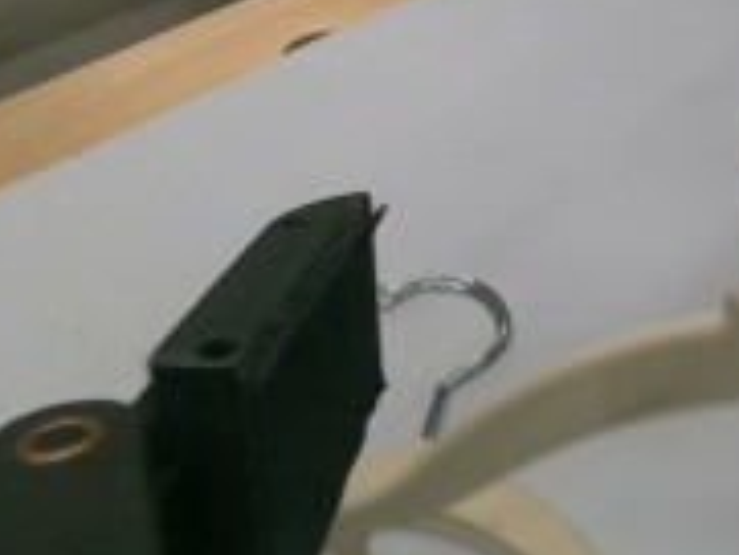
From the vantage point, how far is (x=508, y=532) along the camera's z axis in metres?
0.268

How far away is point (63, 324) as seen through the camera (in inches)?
13.90

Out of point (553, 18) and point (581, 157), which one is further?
point (553, 18)

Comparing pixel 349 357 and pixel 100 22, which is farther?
pixel 100 22

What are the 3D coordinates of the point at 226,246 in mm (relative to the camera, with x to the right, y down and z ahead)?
(-54, -13, 373)

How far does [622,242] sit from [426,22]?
0.192 m

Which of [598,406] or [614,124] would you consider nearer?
[598,406]

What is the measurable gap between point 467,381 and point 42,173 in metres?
0.216

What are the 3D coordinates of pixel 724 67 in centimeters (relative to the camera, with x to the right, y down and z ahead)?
(18.2, -10.8, 42.6)

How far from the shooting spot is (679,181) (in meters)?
0.371

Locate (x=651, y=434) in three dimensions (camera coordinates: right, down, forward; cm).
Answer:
(9.4, 5.3, 28.8)

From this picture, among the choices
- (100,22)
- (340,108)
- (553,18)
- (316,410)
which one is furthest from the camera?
(100,22)

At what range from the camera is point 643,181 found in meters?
0.373

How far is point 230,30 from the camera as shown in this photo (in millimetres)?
523

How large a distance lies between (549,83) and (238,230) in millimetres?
167

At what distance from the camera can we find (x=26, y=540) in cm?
6.4

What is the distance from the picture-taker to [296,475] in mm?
82

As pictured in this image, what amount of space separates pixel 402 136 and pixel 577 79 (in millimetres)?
97

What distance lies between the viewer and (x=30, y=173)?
448 millimetres

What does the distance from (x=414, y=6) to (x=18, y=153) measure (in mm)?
211

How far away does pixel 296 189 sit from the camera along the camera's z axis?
1.287ft

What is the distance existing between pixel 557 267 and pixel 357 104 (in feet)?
0.466

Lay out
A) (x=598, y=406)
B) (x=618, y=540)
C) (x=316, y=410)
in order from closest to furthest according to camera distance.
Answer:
(x=316, y=410) < (x=598, y=406) < (x=618, y=540)
